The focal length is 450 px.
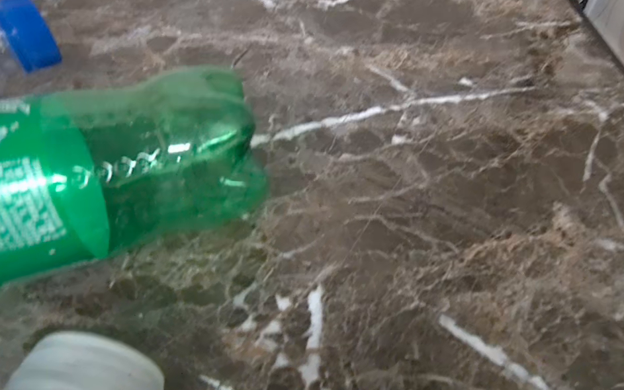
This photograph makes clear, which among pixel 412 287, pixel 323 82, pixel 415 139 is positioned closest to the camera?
pixel 412 287

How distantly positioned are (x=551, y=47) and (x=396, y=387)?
25.9 cm

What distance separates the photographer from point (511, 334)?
0.18 meters

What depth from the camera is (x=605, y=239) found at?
203mm

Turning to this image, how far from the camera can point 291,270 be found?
19.8cm

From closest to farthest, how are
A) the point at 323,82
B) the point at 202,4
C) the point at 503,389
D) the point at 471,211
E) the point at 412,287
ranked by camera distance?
the point at 503,389, the point at 412,287, the point at 471,211, the point at 323,82, the point at 202,4

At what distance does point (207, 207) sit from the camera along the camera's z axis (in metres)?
0.18

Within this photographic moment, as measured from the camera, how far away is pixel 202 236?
0.688 feet

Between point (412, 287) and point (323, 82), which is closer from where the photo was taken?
point (412, 287)

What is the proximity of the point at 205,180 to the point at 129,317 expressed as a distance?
0.06 m

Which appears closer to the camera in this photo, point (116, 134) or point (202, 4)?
point (116, 134)

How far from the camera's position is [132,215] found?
0.568 ft

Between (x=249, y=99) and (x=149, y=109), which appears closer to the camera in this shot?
(x=149, y=109)

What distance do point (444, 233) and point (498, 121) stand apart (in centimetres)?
9.0

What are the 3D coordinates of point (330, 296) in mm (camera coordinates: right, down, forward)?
(9, 41, 190)

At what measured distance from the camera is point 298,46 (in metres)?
0.30

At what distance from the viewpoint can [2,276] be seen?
172 millimetres

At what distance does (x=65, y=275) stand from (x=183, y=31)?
167mm

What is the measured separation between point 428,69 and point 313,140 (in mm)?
97

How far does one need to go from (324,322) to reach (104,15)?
243 millimetres

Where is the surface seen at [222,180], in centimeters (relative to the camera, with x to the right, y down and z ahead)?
(-3.2, -0.5, 17.8)

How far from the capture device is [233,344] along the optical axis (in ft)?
0.59

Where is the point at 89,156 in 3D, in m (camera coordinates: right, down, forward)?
(-0.072, -0.012, 0.164)
